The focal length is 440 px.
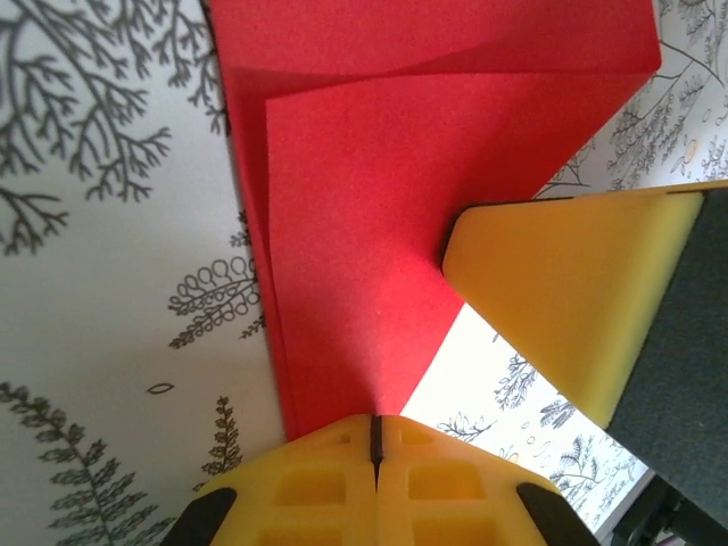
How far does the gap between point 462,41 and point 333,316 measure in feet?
0.17

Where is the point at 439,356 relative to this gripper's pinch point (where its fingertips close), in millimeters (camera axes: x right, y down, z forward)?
(15, -15, 10)

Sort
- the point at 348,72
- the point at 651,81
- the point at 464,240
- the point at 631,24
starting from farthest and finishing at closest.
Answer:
the point at 651,81 > the point at 631,24 > the point at 464,240 > the point at 348,72

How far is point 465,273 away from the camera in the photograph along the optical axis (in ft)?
0.27

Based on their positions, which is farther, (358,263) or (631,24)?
(631,24)

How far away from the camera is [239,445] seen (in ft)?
0.24

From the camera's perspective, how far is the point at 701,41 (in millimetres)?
137

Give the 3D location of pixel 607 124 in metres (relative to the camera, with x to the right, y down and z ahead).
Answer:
(0.064, -0.040, 0.117)

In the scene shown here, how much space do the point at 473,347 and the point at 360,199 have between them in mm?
57

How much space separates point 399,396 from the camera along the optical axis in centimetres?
9.6

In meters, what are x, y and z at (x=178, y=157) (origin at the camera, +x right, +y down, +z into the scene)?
(-0.023, -0.014, 0.054)

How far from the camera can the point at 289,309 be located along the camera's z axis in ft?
0.23

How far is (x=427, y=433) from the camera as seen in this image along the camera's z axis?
7.9cm

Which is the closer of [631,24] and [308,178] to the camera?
[308,178]

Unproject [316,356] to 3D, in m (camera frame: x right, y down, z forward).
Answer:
(-0.009, 0.014, 0.077)

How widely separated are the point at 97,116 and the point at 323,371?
0.05m

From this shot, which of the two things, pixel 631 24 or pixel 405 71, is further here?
pixel 631 24

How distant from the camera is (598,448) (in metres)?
0.22

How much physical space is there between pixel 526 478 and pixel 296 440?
0.04m

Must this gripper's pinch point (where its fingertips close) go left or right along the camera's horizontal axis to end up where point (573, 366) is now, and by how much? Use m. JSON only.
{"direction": "right", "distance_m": 0.029}

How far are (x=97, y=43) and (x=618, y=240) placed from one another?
6.8 cm

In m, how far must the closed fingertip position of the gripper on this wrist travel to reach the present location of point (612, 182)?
0.10

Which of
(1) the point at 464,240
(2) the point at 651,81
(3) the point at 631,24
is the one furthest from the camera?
(2) the point at 651,81

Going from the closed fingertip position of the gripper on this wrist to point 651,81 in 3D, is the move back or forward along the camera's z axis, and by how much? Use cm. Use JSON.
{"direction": "forward", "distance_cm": 3.1}

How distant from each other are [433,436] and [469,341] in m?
0.04

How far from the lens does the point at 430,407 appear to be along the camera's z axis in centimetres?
10.8

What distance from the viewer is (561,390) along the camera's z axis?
0.218 ft
